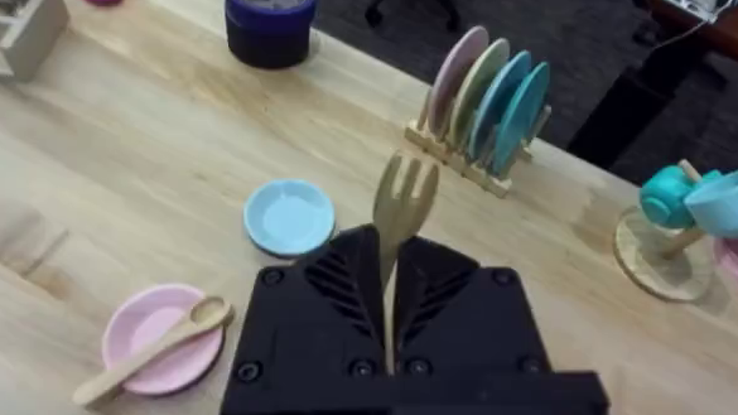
Operator: Give me the depth of the spot at (x=698, y=192). Round it.
Robot: ~37 centimetres
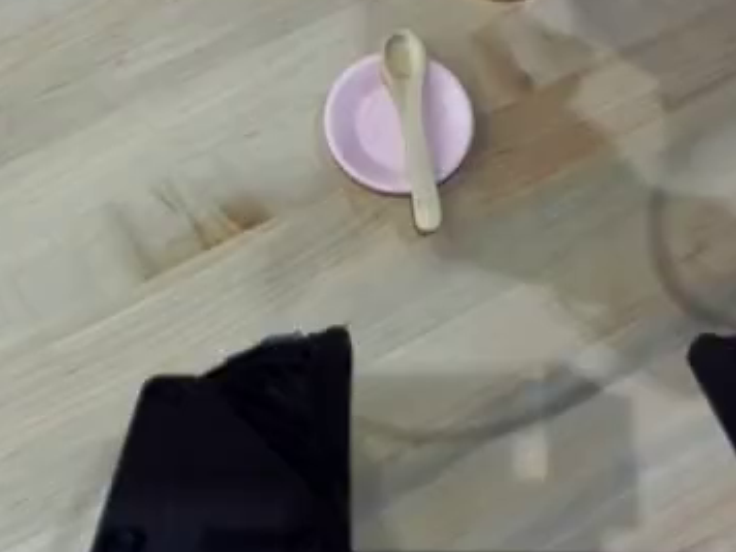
Operator: Give me the depth of the spot at (x=534, y=127). Round it.
Robot: ~42 centimetres
